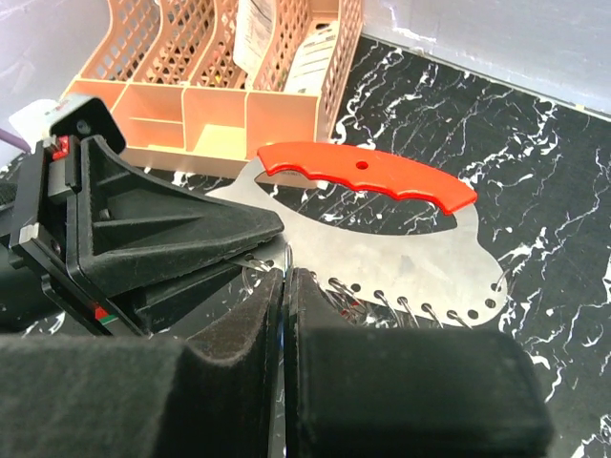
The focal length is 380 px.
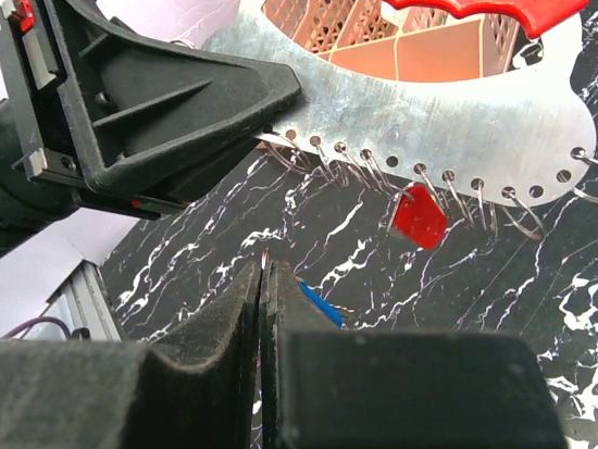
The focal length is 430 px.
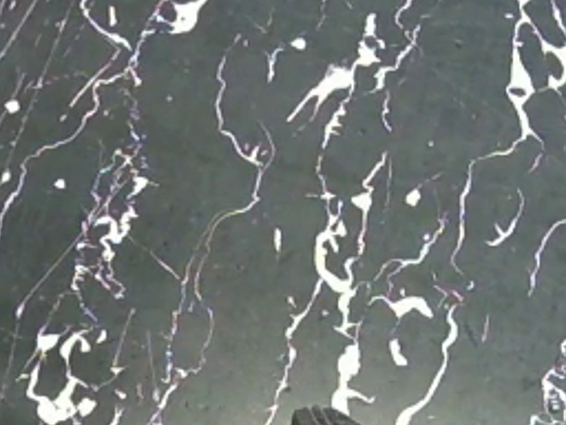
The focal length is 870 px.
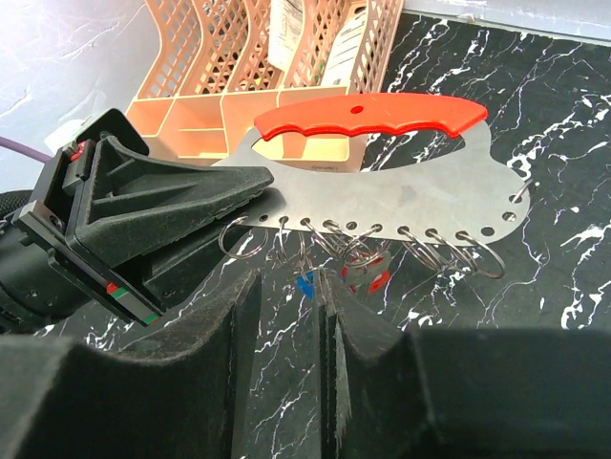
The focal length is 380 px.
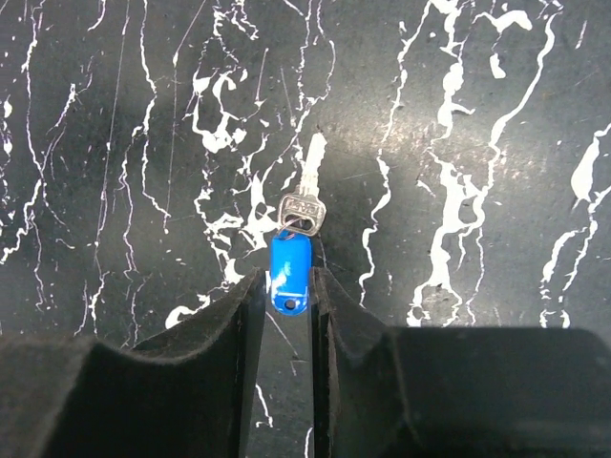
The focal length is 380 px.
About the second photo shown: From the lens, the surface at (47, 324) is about 682 millimetres away.
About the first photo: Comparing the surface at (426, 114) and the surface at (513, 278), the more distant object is the surface at (426, 114).
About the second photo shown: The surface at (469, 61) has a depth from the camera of 424 millimetres.
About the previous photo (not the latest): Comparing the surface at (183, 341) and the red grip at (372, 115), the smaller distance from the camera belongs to the surface at (183, 341).
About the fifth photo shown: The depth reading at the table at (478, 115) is 177 millimetres.
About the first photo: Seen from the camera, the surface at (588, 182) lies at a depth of 406 millimetres.
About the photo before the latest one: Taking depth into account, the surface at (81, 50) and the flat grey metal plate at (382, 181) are 613 millimetres apart.
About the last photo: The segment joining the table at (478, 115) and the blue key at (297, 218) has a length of 102 millimetres.
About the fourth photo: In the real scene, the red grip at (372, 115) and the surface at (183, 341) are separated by 142 millimetres, point to point.
